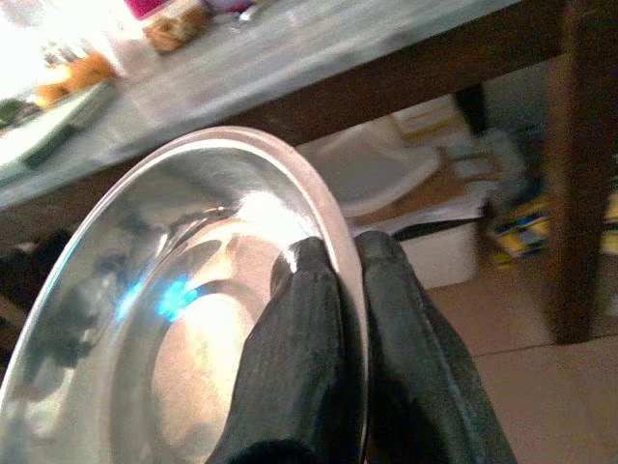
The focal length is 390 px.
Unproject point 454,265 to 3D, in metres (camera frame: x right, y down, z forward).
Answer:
(0.331, 0.087, 0.886)

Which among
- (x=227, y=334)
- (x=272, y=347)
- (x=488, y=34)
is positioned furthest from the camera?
(x=488, y=34)

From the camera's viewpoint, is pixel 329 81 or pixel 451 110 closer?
pixel 329 81

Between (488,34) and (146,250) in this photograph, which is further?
(488,34)

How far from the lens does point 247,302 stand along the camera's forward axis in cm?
14.1

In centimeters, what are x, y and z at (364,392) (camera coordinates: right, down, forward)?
(0.9, 2.8, 6.6)

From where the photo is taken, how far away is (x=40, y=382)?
0.489ft

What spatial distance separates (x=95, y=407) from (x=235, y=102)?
0.325 metres

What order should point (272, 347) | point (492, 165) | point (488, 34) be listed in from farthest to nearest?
point (492, 165) > point (488, 34) > point (272, 347)

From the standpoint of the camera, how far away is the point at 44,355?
152mm

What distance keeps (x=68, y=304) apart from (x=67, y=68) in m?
0.852

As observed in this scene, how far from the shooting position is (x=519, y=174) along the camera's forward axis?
0.853 meters

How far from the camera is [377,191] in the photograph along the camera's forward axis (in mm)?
875

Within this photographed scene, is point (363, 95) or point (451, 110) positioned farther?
point (451, 110)

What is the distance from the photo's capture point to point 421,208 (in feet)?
2.712

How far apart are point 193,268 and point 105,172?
383 millimetres

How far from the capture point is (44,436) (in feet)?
0.467

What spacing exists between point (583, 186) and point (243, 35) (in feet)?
1.770

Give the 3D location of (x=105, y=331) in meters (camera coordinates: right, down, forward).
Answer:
(-0.083, 0.043, 0.160)

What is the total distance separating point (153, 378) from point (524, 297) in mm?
891

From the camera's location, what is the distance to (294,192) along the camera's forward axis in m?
0.108

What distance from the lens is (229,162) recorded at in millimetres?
132

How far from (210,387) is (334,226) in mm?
84
